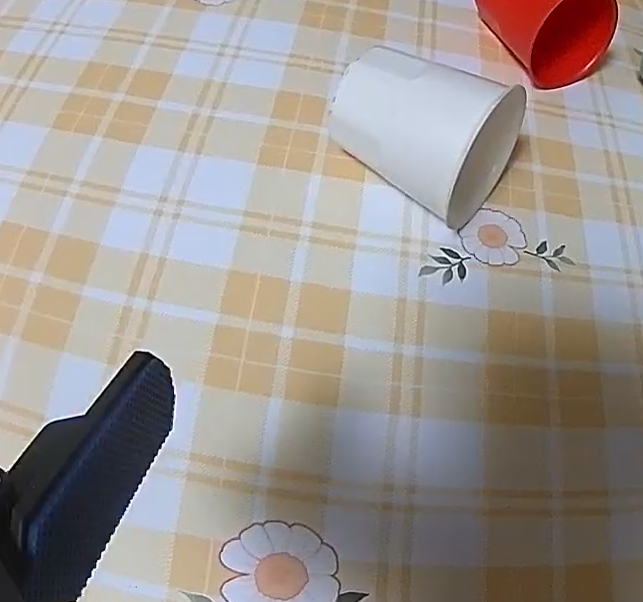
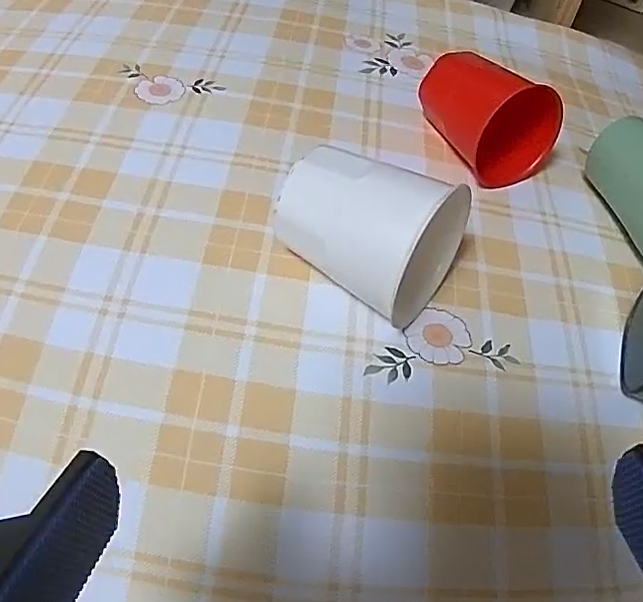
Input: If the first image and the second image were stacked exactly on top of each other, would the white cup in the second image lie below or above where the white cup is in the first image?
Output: below
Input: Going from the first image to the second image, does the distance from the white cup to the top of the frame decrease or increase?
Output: increase
